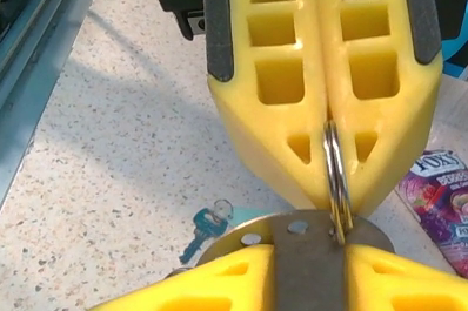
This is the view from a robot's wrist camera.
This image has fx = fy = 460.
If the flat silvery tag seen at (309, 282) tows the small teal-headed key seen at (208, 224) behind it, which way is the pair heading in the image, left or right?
right
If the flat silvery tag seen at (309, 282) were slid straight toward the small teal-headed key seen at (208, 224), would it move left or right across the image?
left
